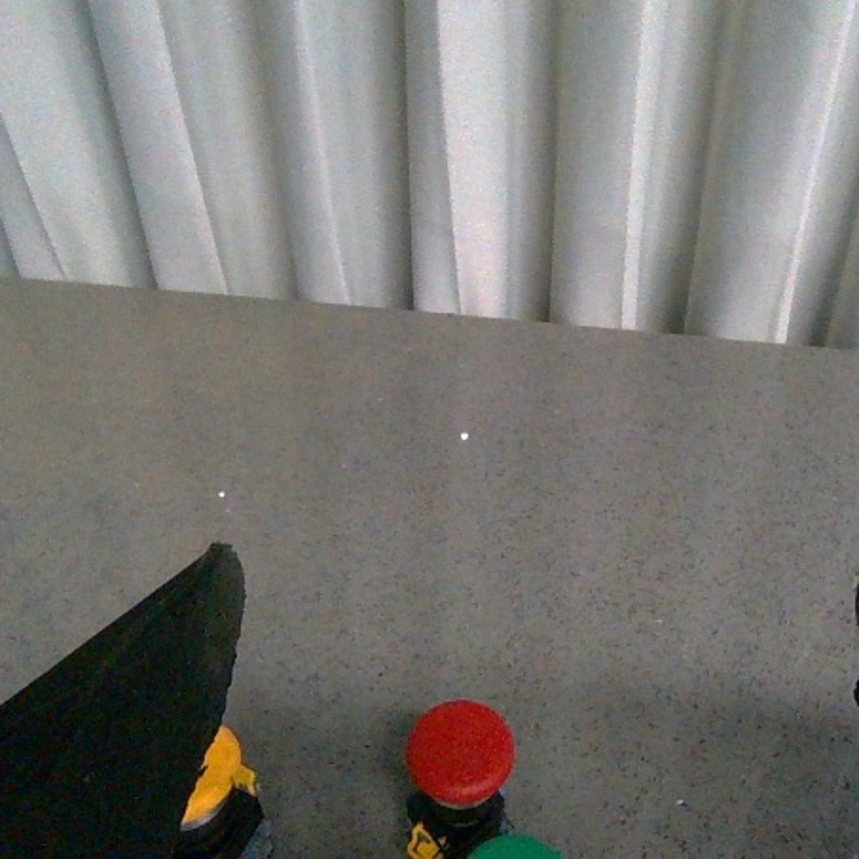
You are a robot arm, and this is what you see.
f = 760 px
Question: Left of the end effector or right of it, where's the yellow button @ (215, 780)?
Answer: left

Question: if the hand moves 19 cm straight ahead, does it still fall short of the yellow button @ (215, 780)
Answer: no

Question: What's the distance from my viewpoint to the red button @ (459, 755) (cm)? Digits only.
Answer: 26.3

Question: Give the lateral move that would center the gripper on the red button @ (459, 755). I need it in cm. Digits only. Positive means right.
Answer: -1.4

